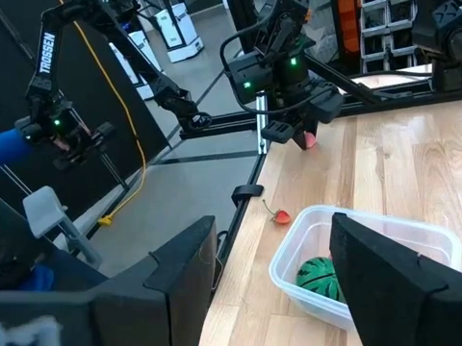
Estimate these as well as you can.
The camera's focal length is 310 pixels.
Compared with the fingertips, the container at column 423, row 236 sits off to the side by 17.8 centimeters to the right.
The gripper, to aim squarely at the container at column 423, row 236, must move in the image down.
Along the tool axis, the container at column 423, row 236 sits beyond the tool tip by 18.3 centimeters.
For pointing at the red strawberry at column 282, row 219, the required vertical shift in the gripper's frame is down.
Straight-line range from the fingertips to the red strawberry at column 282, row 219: 39.7 centimeters.
